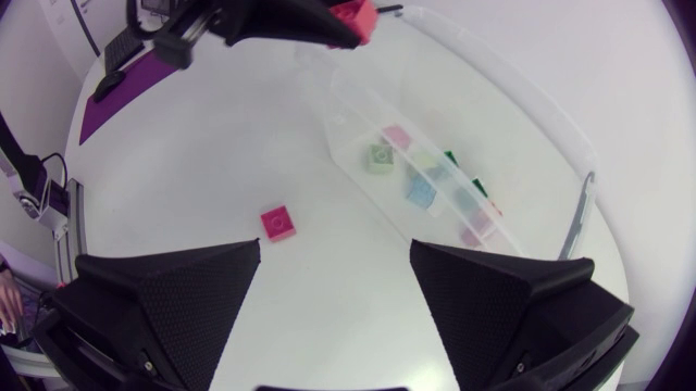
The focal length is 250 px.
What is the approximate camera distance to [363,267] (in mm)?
272

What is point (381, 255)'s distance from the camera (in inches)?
10.98

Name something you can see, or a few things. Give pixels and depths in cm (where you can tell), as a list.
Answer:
- container (477, 120)
- held brick (353, 20): 12.6 cm
- stray brick (276, 222): 27.6 cm

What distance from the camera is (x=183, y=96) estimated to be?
404 mm

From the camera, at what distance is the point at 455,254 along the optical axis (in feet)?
0.23

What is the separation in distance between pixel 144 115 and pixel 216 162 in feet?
0.84

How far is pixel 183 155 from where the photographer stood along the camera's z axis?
338 millimetres

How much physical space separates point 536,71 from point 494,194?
0.30 meters

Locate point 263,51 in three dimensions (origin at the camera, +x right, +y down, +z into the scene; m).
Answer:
(-0.162, -0.286, 0.467)

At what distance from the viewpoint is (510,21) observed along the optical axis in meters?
0.33

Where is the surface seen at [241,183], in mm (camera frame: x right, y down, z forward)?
(-130, 0, 318)

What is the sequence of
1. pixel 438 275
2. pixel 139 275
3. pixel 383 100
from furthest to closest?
pixel 383 100, pixel 438 275, pixel 139 275

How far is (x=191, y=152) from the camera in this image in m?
0.34

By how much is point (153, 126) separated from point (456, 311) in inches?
20.34

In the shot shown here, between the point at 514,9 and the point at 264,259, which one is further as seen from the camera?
the point at 514,9

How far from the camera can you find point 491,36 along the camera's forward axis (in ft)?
1.29

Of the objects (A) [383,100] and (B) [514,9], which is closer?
(A) [383,100]

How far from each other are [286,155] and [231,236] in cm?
13.3
